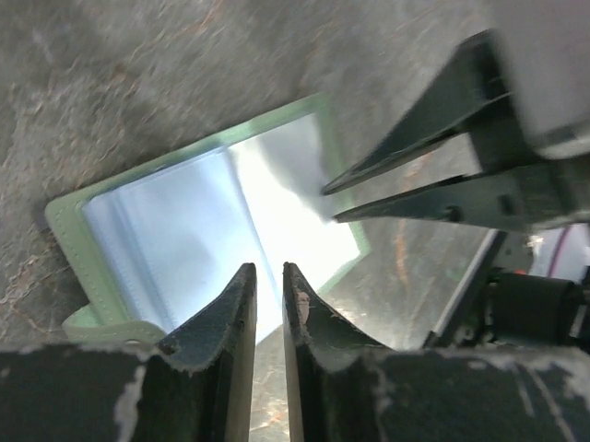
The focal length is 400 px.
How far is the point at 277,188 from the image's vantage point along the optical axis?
0.693 feet

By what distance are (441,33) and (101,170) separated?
0.930ft

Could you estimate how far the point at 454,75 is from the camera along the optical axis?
13.7 centimetres

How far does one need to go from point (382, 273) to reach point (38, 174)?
21.3cm

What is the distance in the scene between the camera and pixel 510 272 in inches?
14.64

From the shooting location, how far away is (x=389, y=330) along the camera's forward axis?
0.287m

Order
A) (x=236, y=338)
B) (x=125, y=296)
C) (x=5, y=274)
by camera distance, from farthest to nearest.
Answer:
(x=125, y=296) → (x=5, y=274) → (x=236, y=338)

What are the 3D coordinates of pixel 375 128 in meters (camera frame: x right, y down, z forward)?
(0.054, -0.062, 0.270)

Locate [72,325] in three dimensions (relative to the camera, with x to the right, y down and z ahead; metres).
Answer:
(-0.087, 0.041, 0.150)

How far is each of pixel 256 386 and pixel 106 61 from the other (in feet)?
0.563

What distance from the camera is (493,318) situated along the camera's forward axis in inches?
13.75

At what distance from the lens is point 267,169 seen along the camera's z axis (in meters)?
0.205

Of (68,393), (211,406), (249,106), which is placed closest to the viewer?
(68,393)

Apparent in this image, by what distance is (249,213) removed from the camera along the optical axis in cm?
19.9

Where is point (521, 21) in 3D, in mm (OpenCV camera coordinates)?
(43, -38, 79)

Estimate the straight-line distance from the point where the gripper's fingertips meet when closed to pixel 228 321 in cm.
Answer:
6.0

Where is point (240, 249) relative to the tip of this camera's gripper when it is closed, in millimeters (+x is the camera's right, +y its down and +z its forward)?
(-17, -5, 45)

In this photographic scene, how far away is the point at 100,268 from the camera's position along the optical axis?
154mm

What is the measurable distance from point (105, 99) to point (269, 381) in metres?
0.162

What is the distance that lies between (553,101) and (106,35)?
0.157 meters

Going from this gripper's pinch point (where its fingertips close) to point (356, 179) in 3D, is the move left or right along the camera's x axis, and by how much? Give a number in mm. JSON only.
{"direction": "right", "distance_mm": 41}

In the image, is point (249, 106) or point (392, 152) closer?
point (392, 152)

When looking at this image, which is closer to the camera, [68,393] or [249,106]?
[68,393]

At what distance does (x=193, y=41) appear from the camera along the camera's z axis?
0.595ft

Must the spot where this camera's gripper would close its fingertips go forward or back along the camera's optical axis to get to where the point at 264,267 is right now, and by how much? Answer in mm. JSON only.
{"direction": "forward", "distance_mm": 57}

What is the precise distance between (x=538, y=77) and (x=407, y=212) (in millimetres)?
108
